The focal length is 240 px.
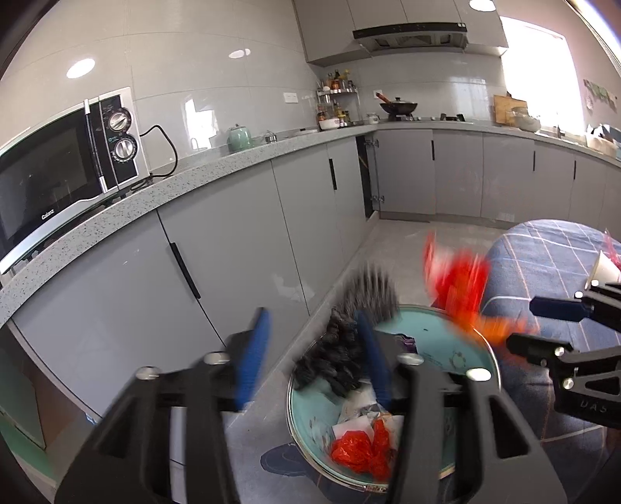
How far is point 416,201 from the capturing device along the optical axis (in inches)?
67.37

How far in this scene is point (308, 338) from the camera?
38.95 inches

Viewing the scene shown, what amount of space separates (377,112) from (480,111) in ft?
3.344

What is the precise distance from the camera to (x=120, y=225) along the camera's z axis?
327 millimetres

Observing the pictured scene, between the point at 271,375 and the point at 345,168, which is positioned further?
the point at 345,168

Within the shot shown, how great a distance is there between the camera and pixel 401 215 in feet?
6.032

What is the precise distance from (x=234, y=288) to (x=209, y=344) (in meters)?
0.171

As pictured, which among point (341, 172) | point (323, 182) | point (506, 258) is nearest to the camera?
point (506, 258)

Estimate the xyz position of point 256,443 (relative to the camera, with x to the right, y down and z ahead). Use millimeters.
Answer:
(-178, 619, 589)

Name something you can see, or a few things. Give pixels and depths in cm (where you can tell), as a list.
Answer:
- crumpled red bag (365,450): 23.2 cm
- dark grey fuzzy wad (349,330)
- teal bin (446,345): 25.6 cm

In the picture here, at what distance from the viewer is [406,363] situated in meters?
0.077

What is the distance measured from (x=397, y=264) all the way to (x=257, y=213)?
987mm

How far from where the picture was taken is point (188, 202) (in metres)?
0.474

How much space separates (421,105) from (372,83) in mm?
505

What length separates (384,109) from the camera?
5.317ft

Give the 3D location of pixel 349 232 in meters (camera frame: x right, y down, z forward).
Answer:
(0.219, -0.124, 1.326)

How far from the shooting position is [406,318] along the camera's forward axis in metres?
0.286

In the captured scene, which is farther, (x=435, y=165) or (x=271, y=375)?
(x=435, y=165)
